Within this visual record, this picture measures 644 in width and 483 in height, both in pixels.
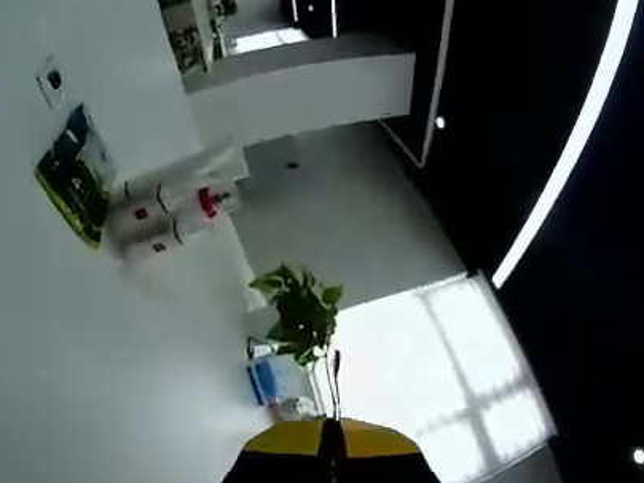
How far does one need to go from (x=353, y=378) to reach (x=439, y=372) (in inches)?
27.20

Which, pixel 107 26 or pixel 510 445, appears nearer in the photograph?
pixel 107 26

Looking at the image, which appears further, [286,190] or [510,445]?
[286,190]

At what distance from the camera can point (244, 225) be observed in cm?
318.2

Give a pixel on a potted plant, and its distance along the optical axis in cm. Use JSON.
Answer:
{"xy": [298, 311], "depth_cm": 118.9}

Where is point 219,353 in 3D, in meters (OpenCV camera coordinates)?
(-0.230, 0.245, 0.696)

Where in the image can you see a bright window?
(450,354)

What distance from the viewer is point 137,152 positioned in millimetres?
491

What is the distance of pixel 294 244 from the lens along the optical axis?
306.5 centimetres

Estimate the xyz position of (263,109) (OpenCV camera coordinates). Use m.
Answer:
(-0.502, -1.144, 2.724)

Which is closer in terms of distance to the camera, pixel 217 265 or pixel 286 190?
pixel 217 265

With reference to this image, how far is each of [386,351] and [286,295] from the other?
160.8cm

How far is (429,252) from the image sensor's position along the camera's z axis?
302.7 centimetres

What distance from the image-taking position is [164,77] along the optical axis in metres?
0.751

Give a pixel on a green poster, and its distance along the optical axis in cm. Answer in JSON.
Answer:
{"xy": [75, 174], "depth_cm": 27.7}

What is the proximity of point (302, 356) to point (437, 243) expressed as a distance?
227.8 cm

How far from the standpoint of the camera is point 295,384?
0.999 meters

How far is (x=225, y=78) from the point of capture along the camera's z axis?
97.87 inches

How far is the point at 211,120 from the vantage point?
8.662 feet

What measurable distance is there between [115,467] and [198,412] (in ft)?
0.851
